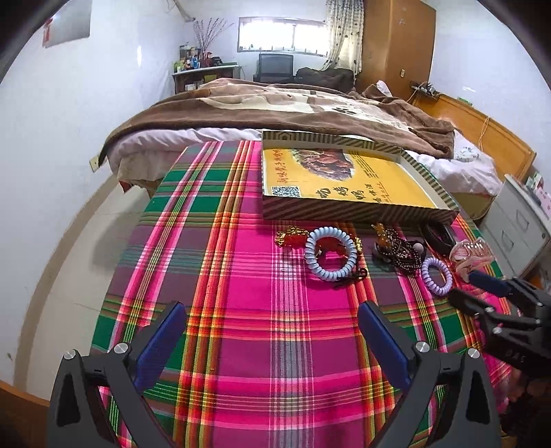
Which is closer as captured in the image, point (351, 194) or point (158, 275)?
point (158, 275)

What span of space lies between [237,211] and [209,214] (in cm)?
3.5

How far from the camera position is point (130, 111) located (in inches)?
46.63

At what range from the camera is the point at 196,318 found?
6.49 inches

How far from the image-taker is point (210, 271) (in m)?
0.199

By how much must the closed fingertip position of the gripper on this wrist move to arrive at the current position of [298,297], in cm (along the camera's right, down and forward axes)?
(2.3, 1.5, 5.5)

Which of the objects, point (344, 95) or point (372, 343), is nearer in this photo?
point (372, 343)

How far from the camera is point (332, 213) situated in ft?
0.806

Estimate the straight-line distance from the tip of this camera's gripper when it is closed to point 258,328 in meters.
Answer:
0.050

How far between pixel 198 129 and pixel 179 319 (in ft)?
2.122

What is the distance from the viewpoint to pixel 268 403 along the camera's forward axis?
4.76 inches

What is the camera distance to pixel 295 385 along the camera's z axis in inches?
5.15

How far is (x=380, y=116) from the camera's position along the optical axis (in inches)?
43.18

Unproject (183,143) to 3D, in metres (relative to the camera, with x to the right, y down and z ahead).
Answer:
(-0.273, -0.298, 0.554)

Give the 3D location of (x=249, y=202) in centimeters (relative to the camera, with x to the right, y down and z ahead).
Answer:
(-3.1, -5.1, 27.4)

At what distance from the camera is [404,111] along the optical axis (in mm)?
1163

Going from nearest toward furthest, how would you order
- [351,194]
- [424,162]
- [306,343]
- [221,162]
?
[306,343]
[351,194]
[221,162]
[424,162]

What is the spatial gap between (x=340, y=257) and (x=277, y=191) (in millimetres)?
129

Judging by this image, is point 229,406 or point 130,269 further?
point 130,269

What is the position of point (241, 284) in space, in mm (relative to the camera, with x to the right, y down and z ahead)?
(-29, 39, 192)

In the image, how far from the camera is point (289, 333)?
162mm

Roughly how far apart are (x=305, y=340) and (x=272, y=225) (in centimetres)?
13.7

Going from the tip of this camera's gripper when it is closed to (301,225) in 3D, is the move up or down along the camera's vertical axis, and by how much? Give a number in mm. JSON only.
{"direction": "up", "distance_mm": 53}

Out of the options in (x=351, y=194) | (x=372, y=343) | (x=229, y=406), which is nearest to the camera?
(x=372, y=343)

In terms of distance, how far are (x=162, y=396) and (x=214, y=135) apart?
2.097 feet

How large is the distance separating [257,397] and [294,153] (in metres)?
0.384

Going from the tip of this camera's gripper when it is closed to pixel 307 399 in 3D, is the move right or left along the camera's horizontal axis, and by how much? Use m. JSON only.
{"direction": "right", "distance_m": 0.025}
